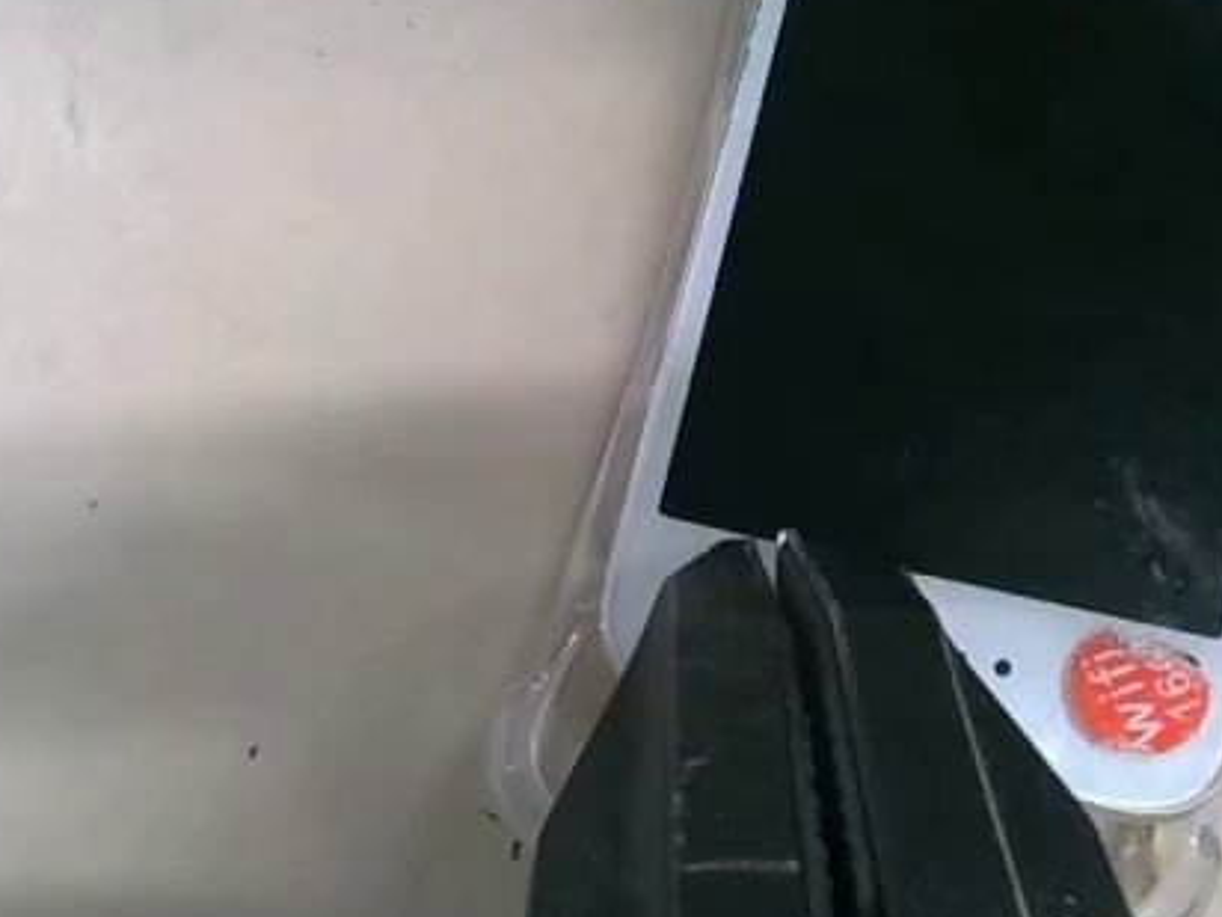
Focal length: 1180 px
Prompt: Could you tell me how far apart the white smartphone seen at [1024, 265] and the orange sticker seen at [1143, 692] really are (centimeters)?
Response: 3.8 cm.

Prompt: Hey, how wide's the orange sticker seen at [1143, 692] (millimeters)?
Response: 11 mm.

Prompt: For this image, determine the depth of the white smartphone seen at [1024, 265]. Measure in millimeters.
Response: 103 mm.

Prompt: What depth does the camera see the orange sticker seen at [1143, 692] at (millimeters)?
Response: 95 mm.

